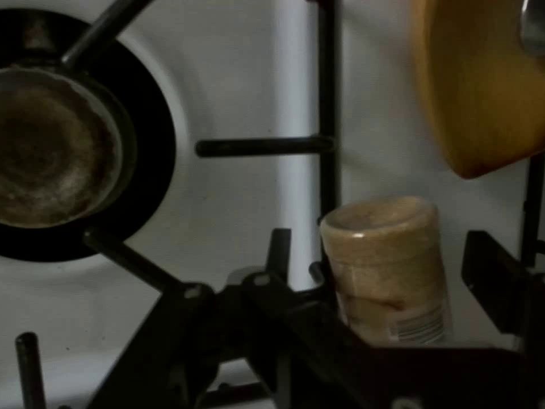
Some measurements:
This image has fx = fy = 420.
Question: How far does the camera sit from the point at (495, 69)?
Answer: 0.168 meters

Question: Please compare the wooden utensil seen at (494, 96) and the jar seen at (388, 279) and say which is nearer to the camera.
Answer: The jar

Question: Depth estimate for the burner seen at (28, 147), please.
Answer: 0.161 meters

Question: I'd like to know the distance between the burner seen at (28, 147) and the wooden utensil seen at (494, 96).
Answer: 0.186 meters

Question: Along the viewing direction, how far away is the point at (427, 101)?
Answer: 0.164 meters

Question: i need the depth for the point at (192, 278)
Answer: 0.197 meters

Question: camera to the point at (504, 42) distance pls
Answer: 0.166 meters

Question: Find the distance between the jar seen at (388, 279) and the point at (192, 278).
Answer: 0.095 meters

